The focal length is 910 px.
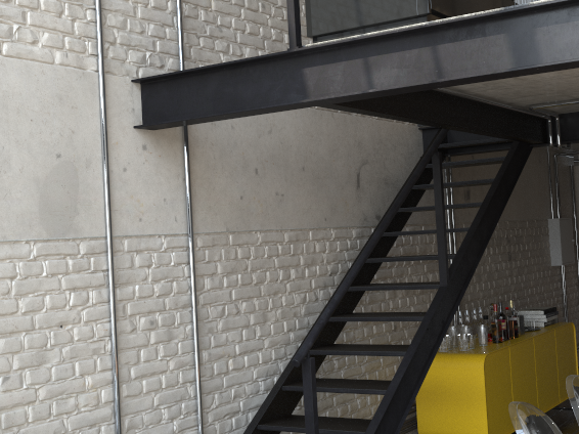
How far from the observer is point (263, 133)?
5424 millimetres

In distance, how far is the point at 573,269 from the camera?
10.3 metres

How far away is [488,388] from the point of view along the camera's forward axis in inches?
251

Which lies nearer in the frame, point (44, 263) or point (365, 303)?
point (44, 263)

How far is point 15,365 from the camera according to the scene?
3875 millimetres

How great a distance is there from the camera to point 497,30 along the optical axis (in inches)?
138

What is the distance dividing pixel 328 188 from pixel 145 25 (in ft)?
6.07

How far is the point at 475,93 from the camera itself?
540 centimetres

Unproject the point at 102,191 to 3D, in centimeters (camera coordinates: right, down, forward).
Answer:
(-88, -12, 433)

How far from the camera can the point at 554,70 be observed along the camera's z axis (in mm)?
3434

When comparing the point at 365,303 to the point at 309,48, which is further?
the point at 365,303

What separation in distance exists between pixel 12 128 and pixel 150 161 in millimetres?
842

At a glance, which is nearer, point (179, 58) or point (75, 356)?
point (75, 356)

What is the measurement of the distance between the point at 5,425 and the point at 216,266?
1529 mm

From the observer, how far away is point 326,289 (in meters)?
5.92

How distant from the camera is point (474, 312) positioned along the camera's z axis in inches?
289

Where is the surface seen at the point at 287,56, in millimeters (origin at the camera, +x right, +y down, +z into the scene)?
(-6, -722, 4074)

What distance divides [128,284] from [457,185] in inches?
109

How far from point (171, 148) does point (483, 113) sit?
2.05 meters

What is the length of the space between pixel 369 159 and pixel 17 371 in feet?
10.8

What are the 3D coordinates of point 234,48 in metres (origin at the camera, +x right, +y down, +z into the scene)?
(-0.32, -0.97, 5.25)

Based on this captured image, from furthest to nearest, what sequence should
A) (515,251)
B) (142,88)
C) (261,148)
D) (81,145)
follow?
(515,251) → (261,148) → (142,88) → (81,145)

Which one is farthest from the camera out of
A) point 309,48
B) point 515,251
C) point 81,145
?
point 515,251
